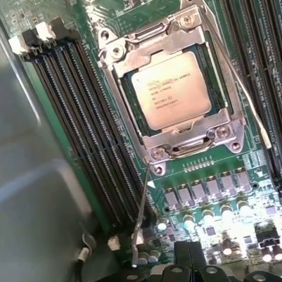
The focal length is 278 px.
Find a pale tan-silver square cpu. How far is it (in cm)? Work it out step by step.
Pixel: (171, 89)
Edge pixels: (137, 101), (202, 76)
Size in pixels = sqrt((202 - 137)**2 + (101 - 76)**2) = 70 px
Real size ~ 4.3 cm
Distance from the camera = focal length * real size / size in pixels = 278 * 4.3 / 70 = 17.1 cm
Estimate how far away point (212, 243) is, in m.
0.214
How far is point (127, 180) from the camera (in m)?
0.205
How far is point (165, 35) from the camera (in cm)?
16.2
